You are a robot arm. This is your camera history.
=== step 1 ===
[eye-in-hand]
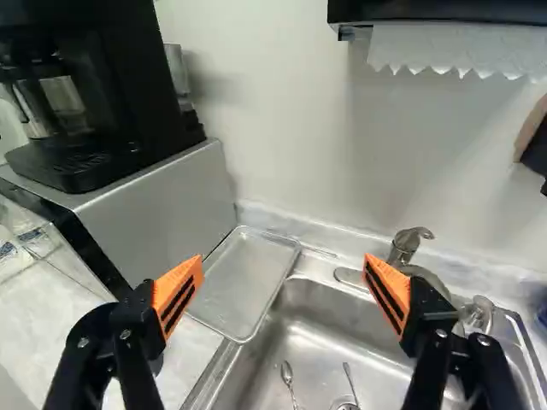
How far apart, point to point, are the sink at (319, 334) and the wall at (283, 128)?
Roughly 60.6 cm.
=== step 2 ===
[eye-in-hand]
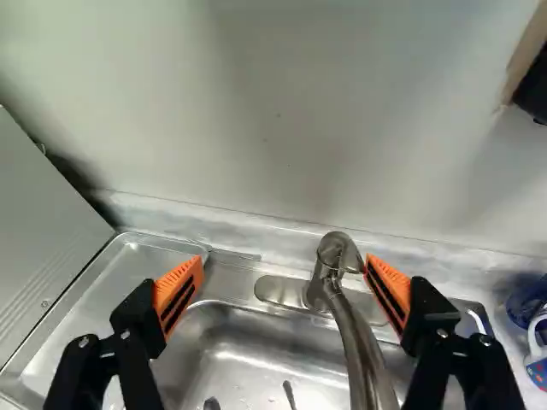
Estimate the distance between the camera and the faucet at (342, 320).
I'd say 20.8 cm.
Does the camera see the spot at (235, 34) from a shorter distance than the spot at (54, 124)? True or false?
true
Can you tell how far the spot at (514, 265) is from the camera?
Roughly 34.9 cm.
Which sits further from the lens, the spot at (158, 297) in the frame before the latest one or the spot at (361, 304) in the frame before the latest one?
The spot at (361, 304) in the frame before the latest one is further away.
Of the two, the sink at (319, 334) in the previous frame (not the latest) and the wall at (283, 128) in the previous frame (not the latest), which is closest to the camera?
The wall, I think.
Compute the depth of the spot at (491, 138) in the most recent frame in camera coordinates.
Close to 23.6 cm.
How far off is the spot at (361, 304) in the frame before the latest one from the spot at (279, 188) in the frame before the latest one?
Best guess: 39.2 cm.
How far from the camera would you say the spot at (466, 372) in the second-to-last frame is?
Around 10.1 cm.
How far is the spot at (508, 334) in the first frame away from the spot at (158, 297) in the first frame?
I'd say 70.2 cm.
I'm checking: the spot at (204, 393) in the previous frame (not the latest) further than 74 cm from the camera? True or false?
false
